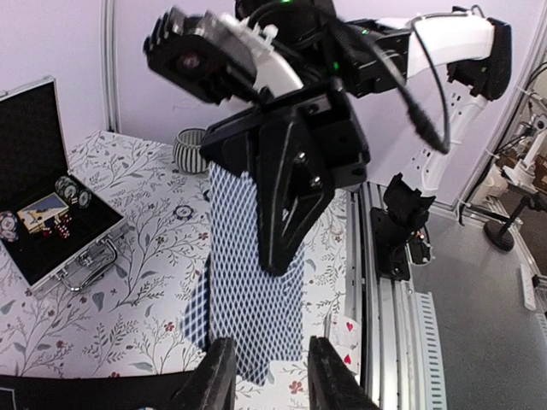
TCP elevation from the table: 0.27 metres
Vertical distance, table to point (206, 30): 0.36 metres
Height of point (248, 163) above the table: 0.29 metres
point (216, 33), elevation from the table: 0.35 metres
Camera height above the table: 0.37 metres
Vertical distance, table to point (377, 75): 0.33 metres
